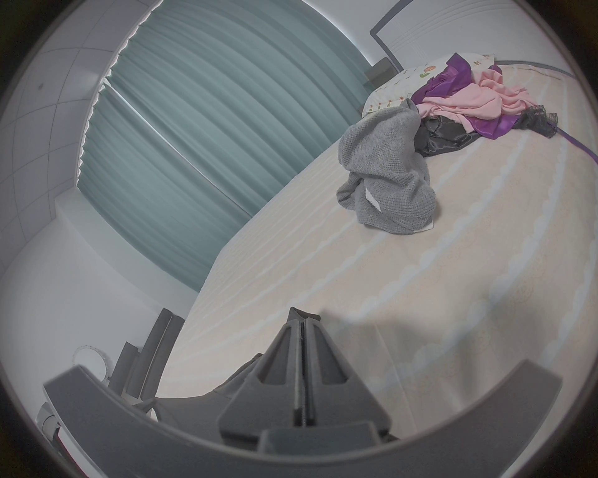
Find which of the spot at pixel <200, 231> and the spot at pixel <419, 208> lies farther from the camera.
Answer:
the spot at pixel <200, 231>
depth of the spot at pixel <392, 312>
Answer:
0.140 metres
I'm trying to tell which is farther from the camera, the spot at pixel <302, 153> or the spot at pixel <157, 284>.
Answer:
the spot at pixel <157, 284>
I'd like the distance from the camera to the spot at pixel <437, 184>.
Answer:
0.186 metres
Compute the depth of the spot at pixel <266, 218> in camera coordinates.
Answer:
0.826 metres
Work out how far the spot at pixel <392, 312> is from the spot at pixel <302, 153>.
Answer:
1.404 metres
